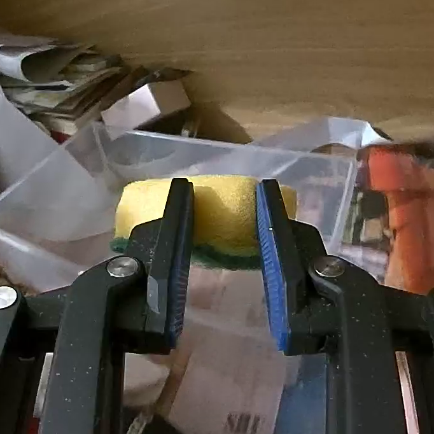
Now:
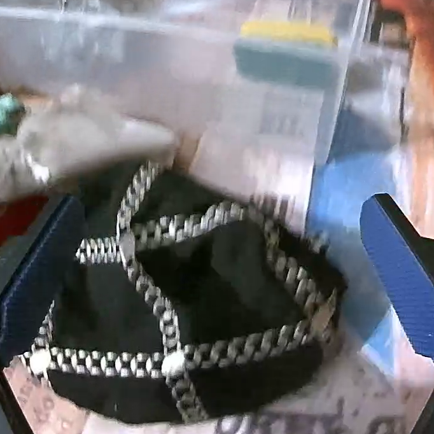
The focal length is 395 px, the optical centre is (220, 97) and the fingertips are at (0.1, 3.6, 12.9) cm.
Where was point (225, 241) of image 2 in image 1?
out of view
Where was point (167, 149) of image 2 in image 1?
[157, 382]
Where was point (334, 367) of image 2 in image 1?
out of view
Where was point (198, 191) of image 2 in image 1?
out of view
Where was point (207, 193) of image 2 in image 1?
out of view
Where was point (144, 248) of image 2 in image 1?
out of view
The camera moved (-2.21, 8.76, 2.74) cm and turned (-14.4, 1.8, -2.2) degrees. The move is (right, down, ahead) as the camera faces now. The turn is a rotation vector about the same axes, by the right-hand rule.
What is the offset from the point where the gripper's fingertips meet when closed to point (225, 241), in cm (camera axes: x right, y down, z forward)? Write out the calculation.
Match in image 1: out of view, so can't triangulate
Estimated depth ≈ 11.2 cm
Right of the camera ≈ 0.2 cm
Down from the camera ≈ 4.3 cm
From the fingertips = (right, down, depth) - fingertips = (0.2, 4.3, 11.2) - (0.1, 3.6, 12.9) = (0.1, 0.7, -1.7) cm
Would closing now pinch that exact spot? yes
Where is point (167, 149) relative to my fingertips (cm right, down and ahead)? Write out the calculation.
Match in image 1: (157, 382)
Lens distortion: too large to triangulate
Estimated depth ≈ 18.8 cm
Right of the camera = (x - centre x) * depth / focal length = (167 - 220) * 18.8 / 395 = -2.5 cm
Down from the camera = (y - centre y) * depth / focal length = (149 - 97) * 18.8 / 395 = 2.5 cm
From the fingertips = (right, down, depth) - fingertips = (-2.5, 2.5, 18.8) - (0.1, 3.6, 12.9) = (-2.6, -1.1, 5.9) cm
Would closing now pinch that exact spot? no
